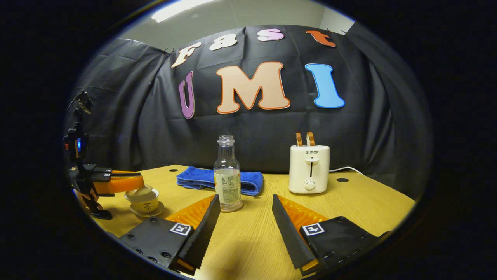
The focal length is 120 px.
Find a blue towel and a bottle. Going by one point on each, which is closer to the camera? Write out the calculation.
Blue towel: at (195, 178), depth ≈ 39.3 cm
Bottle: at (226, 164), depth ≈ 25.9 cm
Comparison: 25.9 < 39.3
Closer to the camera: bottle
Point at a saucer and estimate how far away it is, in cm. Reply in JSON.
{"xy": [159, 210], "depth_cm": 18.4}
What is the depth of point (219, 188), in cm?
25.1
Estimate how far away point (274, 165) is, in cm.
59.7
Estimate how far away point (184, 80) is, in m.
0.673
